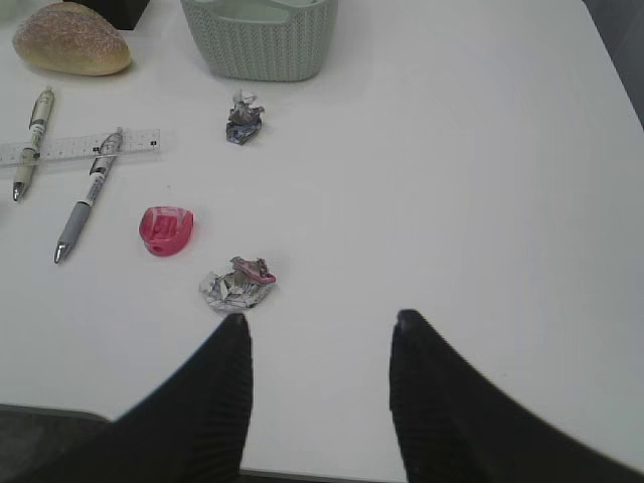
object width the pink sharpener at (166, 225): 39 mm.
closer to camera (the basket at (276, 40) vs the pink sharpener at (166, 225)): The pink sharpener.
